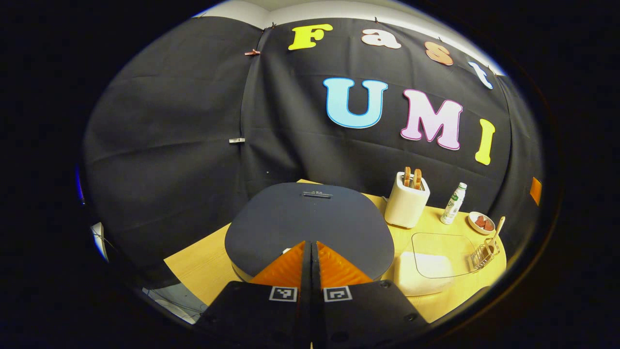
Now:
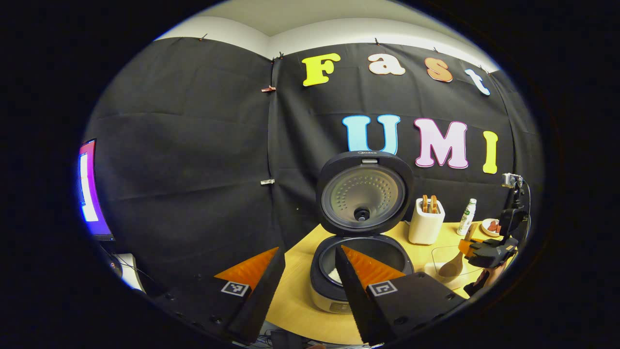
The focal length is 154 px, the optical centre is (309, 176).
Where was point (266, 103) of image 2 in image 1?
[247, 64]
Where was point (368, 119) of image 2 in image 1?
[352, 83]
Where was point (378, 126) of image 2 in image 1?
[362, 90]
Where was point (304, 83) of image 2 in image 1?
[289, 47]
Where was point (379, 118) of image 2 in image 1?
[365, 83]
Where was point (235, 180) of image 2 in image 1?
[202, 138]
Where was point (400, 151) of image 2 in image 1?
[384, 119]
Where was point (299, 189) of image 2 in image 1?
[271, 151]
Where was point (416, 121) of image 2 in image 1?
[406, 91]
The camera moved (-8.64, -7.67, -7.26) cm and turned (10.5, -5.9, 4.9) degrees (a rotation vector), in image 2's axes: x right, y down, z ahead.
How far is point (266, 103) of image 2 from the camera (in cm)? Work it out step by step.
Same point in image 1: (247, 64)
Lens distortion: too large to triangulate
Depth by eye ≈ 93.9 cm
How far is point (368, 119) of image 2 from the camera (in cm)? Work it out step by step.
Same point in image 1: (352, 83)
Lens distortion: too large to triangulate
Depth by eye ≈ 77.4 cm
